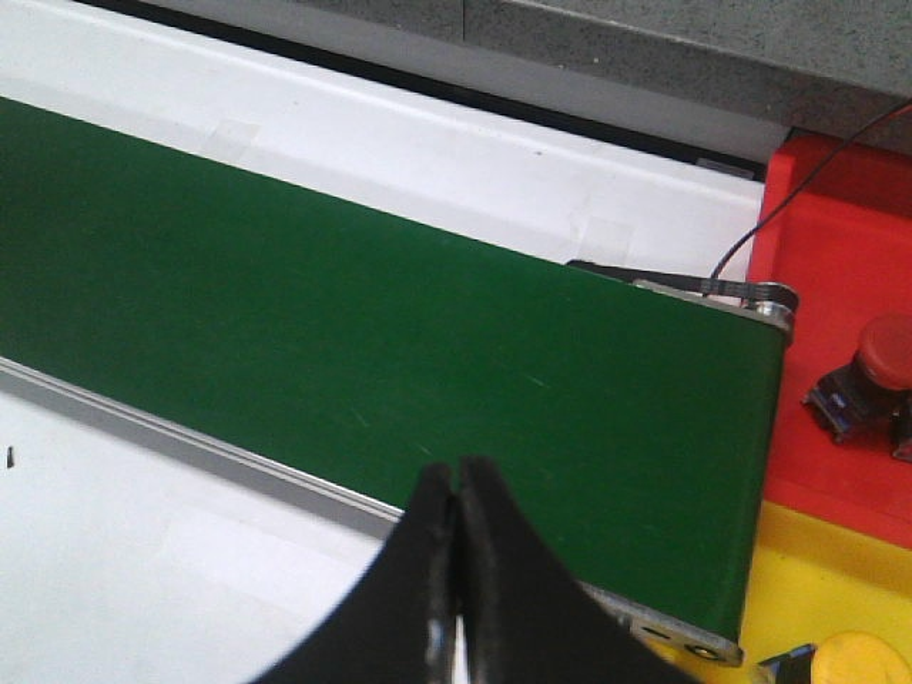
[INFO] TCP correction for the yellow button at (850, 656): right by 0.142 meters, down by 0.133 meters
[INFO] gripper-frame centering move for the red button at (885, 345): right by 0.195 meters, down by 0.052 meters
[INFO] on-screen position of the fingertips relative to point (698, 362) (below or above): below
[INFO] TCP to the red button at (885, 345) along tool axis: 0.205 meters
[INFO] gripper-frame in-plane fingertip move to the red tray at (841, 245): right by 0.240 meters, down by 0.038 meters
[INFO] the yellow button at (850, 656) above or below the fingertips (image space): below
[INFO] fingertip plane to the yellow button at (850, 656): 0.103 meters
